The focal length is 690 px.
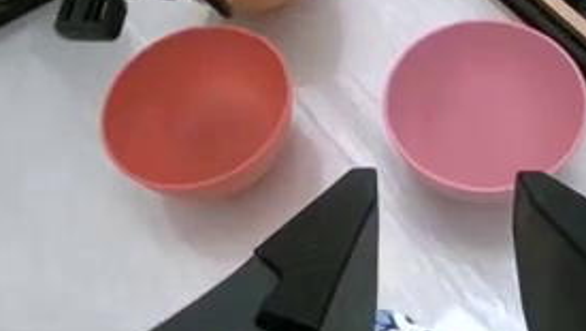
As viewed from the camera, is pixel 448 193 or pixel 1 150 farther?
pixel 1 150

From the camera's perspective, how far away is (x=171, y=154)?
23.41 inches

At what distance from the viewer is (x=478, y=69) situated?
56.2 cm

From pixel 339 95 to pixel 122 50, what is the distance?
23.0 cm

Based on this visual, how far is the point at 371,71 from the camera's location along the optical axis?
62.0 centimetres

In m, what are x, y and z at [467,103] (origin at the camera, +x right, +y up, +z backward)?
(0.147, 0.052, -0.567)

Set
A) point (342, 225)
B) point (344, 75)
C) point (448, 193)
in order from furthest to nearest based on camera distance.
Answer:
point (344, 75), point (448, 193), point (342, 225)

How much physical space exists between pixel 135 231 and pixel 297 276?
532 millimetres

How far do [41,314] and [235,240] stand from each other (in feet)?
0.510

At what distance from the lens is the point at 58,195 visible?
0.624 metres

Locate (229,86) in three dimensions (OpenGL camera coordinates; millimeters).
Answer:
(-54, 70, -614)

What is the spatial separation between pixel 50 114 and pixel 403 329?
39.8 centimetres

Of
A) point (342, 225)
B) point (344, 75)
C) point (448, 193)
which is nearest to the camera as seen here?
point (342, 225)

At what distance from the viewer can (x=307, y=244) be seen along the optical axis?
80 mm

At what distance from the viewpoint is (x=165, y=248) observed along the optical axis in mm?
573

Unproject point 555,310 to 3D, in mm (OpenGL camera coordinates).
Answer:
(32, -18, -83)

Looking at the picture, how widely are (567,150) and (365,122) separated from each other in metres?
0.180

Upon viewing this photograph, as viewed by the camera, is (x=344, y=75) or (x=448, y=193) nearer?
(x=448, y=193)

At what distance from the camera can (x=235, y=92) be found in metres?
0.612

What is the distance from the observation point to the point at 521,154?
0.531 metres

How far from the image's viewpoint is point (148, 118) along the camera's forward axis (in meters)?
0.595

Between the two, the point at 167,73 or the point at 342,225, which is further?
the point at 167,73

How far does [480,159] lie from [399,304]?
13.1cm
